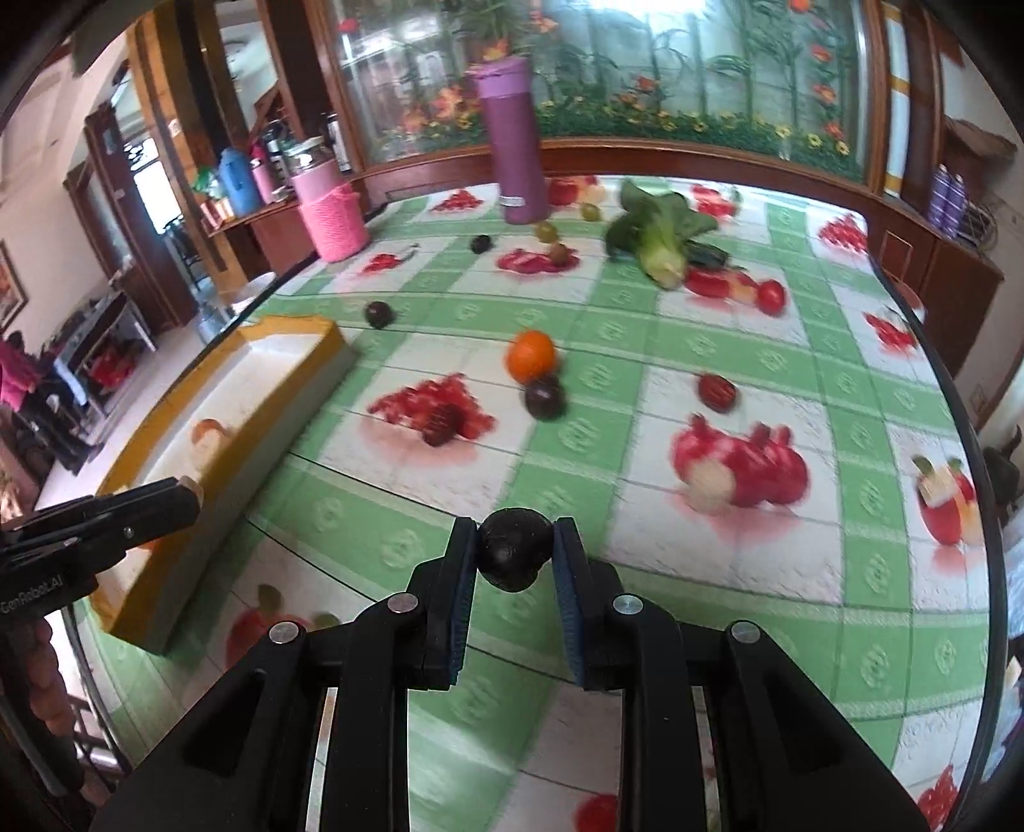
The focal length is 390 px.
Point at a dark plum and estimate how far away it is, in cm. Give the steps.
Pixel: (544, 397)
Endpoints: (537, 379), (553, 420)
Apparent size = sqrt((553 - 537)^2 + (420 - 379)^2) = 44 px
Real size ≈ 2.6 cm
Distance = focal length * real size / apparent size = 390 * 2.6 / 44 = 23.0 cm
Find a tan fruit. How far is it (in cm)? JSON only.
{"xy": [708, 480], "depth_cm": 17.3}
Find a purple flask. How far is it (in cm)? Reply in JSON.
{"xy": [516, 141], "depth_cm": 36.9}
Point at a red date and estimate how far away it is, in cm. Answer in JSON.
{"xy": [715, 389], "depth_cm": 21.2}
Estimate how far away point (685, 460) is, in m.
0.202
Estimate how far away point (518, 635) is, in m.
0.158
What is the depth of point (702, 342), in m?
0.261
